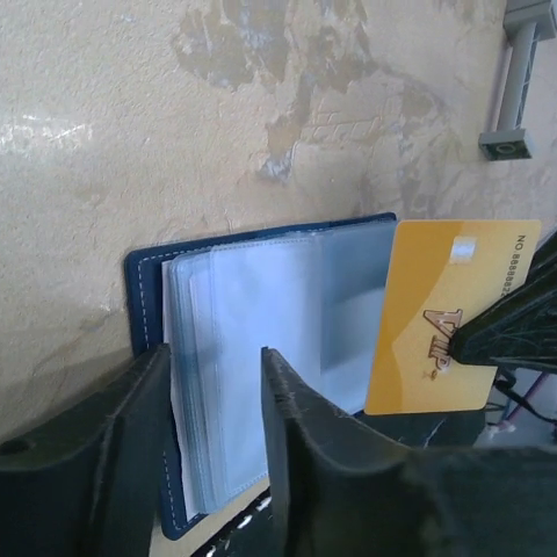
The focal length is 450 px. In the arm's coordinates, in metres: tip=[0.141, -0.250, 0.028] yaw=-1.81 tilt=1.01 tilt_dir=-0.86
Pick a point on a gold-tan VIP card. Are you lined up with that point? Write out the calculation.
Gold-tan VIP card: at (451, 267)
Going straight down, the gripper lands at: (197, 352)
Gap right in the image ~ 0.078 m
Gap up in the image ~ 0.028 m
Image right, in the arm's axes = (cos(yaw), sin(yaw)) = (cos(-1.81), sin(-1.81)) = (-0.237, -0.972)
Image up, in the arm's axes = (-sin(yaw), cos(yaw)) = (0.972, -0.237)
Move = gap right * image right + gap up * image up = 0.078 * (-0.237, -0.972) + 0.028 * (0.972, -0.237) = (0.009, -0.082) m
New position = tip + move = (0.141, -0.250) + (0.009, -0.082) = (0.150, -0.332) m
Distance to move = sqrt(0.009**2 + (-0.082)**2) = 0.082 m
Lined up (within 0.02 m)? 0.082 >= 0.02, so no
